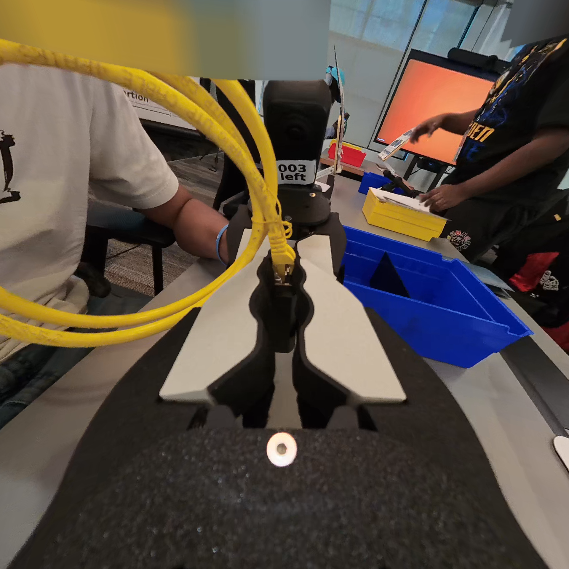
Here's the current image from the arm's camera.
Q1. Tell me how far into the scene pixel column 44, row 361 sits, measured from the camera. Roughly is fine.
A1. It's 30 centimetres away.

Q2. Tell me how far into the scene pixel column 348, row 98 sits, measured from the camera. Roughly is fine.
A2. It's 428 centimetres away.

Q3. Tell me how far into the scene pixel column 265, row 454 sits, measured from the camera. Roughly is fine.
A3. It's 5 centimetres away.

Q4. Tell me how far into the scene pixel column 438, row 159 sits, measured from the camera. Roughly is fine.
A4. It's 322 centimetres away.

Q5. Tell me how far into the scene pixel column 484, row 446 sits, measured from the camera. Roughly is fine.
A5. It's 28 centimetres away.

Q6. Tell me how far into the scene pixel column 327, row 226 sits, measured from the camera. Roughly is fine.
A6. It's 20 centimetres away.

